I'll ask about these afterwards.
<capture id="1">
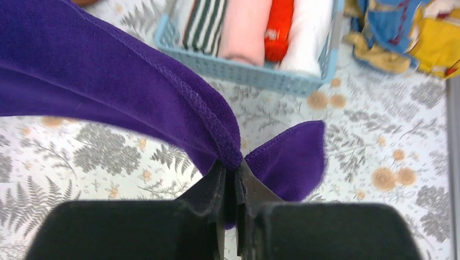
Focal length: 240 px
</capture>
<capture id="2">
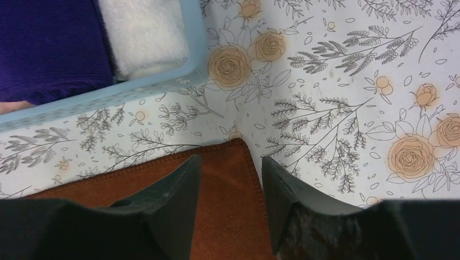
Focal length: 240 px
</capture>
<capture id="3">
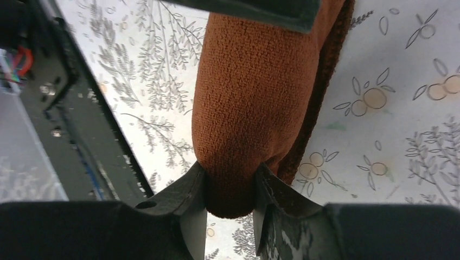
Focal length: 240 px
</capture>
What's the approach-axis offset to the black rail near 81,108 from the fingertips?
9.8cm

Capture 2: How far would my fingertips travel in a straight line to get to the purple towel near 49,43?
11.6cm

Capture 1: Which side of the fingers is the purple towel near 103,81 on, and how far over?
Left 7.9cm

